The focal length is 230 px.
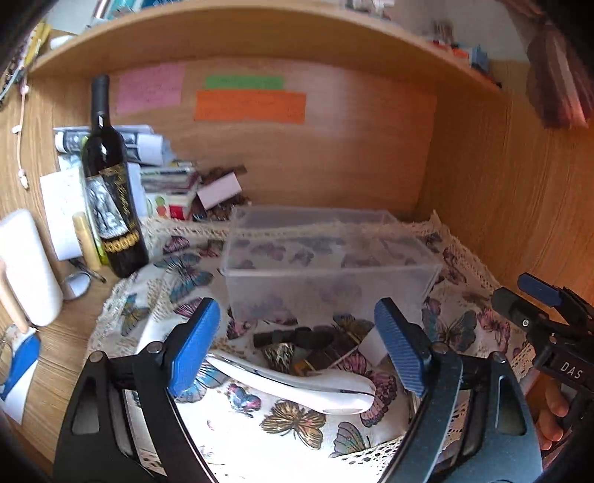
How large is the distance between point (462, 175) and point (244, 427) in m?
0.529

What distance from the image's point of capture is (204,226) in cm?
34.2

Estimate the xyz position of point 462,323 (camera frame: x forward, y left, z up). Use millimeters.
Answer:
(231, -221, -111)

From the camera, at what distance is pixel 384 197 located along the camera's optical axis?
1.654 ft

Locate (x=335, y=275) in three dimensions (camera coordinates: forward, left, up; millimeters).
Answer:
(217, -37, -35)

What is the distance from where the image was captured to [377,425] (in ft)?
0.454

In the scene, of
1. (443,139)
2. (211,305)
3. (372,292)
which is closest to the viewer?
(211,305)

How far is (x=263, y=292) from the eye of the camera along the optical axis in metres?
0.215

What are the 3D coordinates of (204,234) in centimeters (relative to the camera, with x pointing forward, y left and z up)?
(34.3, 14.8, 0.9)

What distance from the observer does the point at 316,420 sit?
0.481 feet

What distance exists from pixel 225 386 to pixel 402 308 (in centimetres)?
23.4

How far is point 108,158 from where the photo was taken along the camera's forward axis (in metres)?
0.194

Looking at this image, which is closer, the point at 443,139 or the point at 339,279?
the point at 339,279

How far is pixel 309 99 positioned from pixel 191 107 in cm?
22.1

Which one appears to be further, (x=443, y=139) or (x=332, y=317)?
(x=443, y=139)

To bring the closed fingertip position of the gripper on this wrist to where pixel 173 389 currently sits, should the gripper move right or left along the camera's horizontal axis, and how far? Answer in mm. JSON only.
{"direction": "left", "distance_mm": 38}

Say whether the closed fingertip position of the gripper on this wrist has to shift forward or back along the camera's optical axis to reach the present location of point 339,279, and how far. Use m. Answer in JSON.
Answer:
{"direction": "forward", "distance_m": 0.091}

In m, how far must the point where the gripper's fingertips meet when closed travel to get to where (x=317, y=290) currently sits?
0.100

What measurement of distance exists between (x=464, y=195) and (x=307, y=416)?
46.3 centimetres

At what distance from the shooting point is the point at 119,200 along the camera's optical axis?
22.4cm

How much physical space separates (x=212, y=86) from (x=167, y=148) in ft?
0.452

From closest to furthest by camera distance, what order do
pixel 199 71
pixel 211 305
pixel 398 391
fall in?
pixel 211 305 < pixel 398 391 < pixel 199 71

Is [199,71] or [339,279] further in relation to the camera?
[199,71]

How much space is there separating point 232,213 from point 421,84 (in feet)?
1.464

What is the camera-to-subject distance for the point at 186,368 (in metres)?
0.064

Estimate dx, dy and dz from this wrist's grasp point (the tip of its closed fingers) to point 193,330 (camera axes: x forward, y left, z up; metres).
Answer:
(-0.053, 0.040, 0.000)

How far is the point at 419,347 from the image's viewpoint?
68 mm
